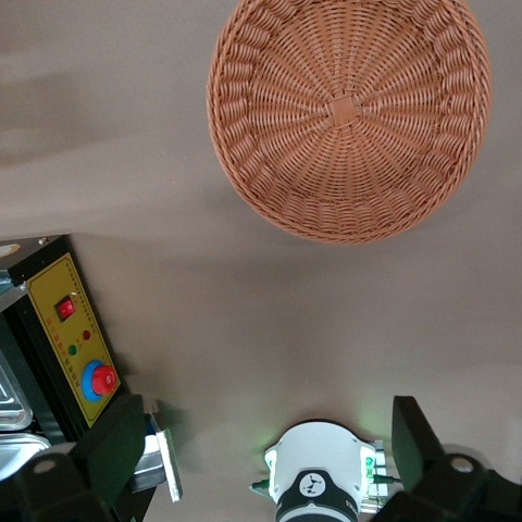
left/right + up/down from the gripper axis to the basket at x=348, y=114 65 mm right, 169 mm up
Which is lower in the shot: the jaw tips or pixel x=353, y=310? the jaw tips
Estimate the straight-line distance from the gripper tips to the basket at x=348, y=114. 390 mm
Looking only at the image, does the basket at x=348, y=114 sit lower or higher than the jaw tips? higher
